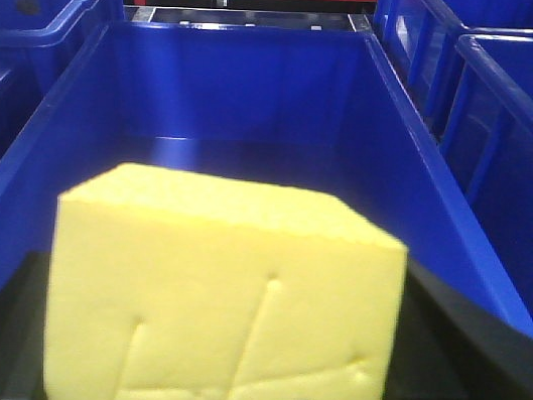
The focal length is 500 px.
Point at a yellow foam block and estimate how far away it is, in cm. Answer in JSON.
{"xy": [221, 285], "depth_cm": 7.6}
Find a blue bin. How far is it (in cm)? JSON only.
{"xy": [231, 84], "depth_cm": 68.2}
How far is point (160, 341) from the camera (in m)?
0.077
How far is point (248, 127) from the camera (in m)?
0.712
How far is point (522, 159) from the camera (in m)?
0.458
